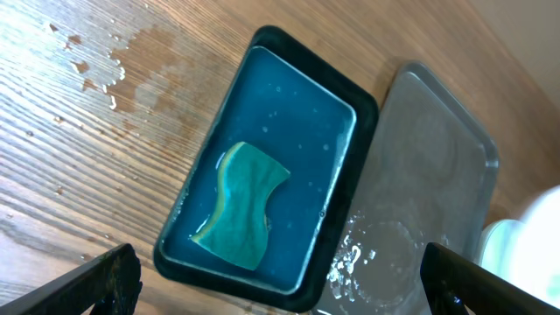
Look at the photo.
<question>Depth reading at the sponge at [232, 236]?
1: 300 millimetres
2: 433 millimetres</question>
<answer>1</answer>
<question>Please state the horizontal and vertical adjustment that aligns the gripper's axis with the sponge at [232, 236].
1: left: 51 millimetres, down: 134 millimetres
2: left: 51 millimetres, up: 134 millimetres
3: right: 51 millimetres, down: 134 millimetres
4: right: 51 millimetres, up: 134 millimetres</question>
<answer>1</answer>
